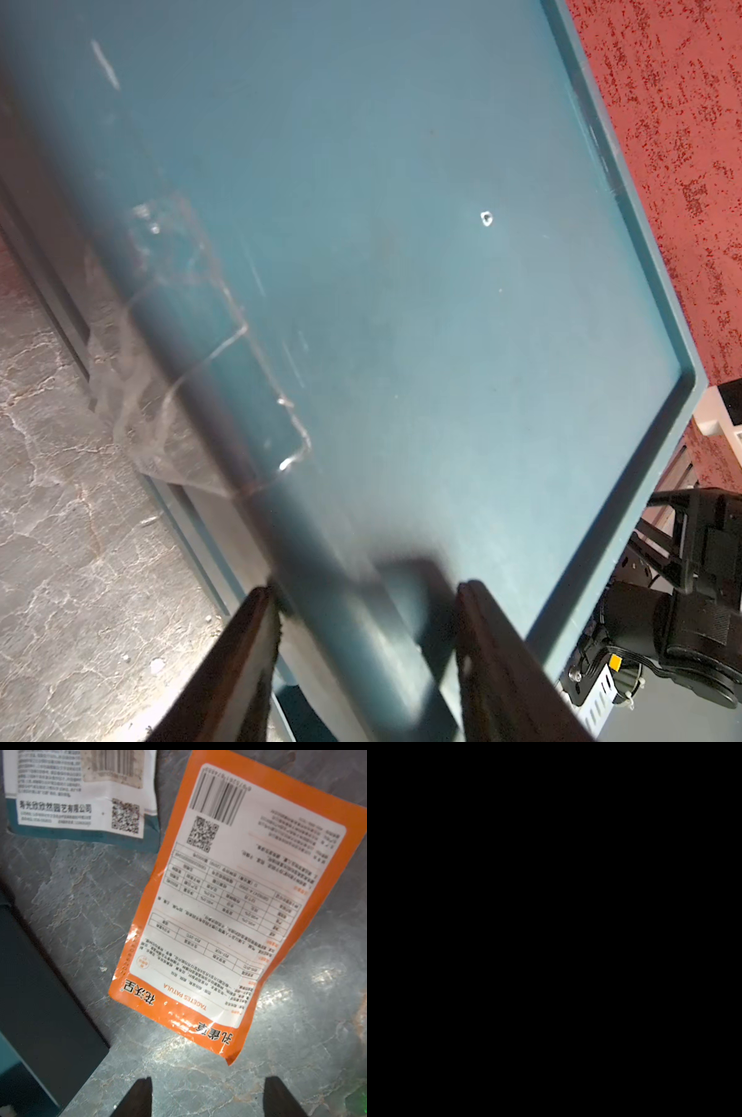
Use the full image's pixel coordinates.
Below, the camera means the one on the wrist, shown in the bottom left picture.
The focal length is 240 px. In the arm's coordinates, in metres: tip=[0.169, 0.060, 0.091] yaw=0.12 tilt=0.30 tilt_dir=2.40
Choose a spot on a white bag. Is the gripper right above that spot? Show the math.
White bag: pixel (82, 790)
Where the gripper would land: (228, 1003)
Offset right in the picture ≈ -0.094 m
Offset up in the picture ≈ 0.131 m
Picture right, in the arm's axes = (cos(yaw), sin(yaw)) = (cos(0.12), sin(0.12)) = (0.993, 0.120)
Picture up, in the arm's axes = (-sin(yaw), cos(yaw)) = (-0.120, 0.993)
Move = offset right × picture right + offset up × picture up = -0.094 × (0.993, 0.120) + 0.131 × (-0.120, 0.993) = (-0.109, 0.119) m
New position = tip + move = (0.169, 0.060) + (-0.109, 0.119) = (0.060, 0.179) m
Length of the move = √((-0.109)² + 0.119²) = 0.161 m
Lined up (within 0.02 m)? 0.161 ≥ 0.02, so no
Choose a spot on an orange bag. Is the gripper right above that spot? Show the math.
Orange bag: pixel (236, 903)
Where the gripper would land: (228, 1003)
Offset right in the picture ≈ 0.003 m
Offset up in the picture ≈ 0.067 m
Picture right, in the arm's axes = (cos(yaw), sin(yaw)) = (cos(0.12), sin(0.12)) = (0.993, 0.120)
Picture up, in the arm's axes = (-sin(yaw), cos(yaw)) = (-0.120, 0.993)
Move = offset right × picture right + offset up × picture up = 0.003 × (0.993, 0.120) + 0.067 × (-0.120, 0.993) = (-0.005, 0.067) m
New position = tip + move = (0.169, 0.060) + (-0.005, 0.067) = (0.164, 0.127) m
Length of the move = √((-0.005)² + 0.067²) = 0.067 m
Lined up (within 0.02 m)? 0.067 ≥ 0.02, so no
